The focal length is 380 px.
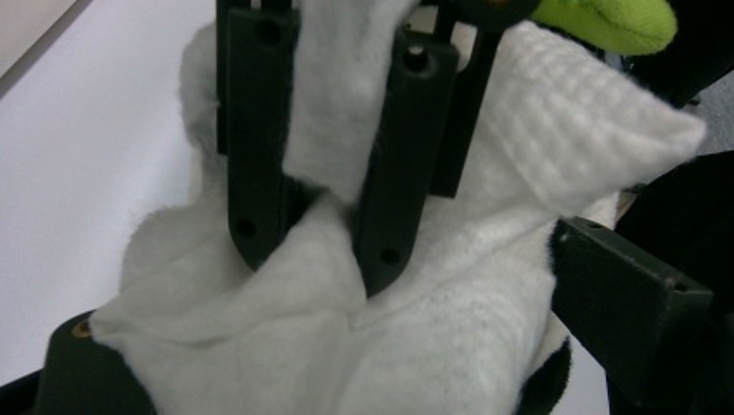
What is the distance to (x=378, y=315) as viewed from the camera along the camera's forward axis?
64 millimetres

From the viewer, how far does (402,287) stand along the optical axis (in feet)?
0.21

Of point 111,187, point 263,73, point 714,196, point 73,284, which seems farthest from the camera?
point 714,196

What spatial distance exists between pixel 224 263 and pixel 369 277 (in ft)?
0.08

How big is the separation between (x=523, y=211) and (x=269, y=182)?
44 mm

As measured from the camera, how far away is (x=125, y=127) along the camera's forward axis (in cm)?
20.2

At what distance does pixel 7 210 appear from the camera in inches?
7.00

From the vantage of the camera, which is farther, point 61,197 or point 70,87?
point 70,87

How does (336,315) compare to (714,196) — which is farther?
(714,196)

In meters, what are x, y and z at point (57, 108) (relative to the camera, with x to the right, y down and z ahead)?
(-0.169, -0.055, 0.204)

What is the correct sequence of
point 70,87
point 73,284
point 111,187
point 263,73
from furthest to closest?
point 70,87
point 111,187
point 73,284
point 263,73

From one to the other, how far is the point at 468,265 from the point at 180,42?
23.9 centimetres

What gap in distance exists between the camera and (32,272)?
0.546ft

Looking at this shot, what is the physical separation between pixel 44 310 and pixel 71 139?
0.294 feet

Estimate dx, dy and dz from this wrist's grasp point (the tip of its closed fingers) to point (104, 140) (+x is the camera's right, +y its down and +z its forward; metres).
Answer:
(-0.149, -0.043, 0.084)

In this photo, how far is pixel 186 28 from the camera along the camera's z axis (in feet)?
0.77

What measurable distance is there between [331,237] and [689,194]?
37.7 cm

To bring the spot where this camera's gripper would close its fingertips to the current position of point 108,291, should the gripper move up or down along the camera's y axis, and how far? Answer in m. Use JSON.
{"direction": "down", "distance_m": 0.030}

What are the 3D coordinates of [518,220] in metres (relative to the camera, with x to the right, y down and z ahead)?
(0.027, 0.002, 0.067)

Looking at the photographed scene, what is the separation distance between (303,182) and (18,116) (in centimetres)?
22.7

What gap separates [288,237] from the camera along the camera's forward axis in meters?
0.06

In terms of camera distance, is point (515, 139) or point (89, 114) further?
point (89, 114)

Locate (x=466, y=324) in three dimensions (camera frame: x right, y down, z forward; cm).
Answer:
(1.6, 1.9, 6.1)

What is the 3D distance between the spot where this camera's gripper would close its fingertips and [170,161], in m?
0.14

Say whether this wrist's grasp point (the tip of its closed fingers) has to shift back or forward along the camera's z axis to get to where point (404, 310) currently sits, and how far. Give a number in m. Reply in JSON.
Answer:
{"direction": "back", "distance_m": 0.049}

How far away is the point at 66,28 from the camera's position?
228 millimetres

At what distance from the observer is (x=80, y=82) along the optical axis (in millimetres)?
212
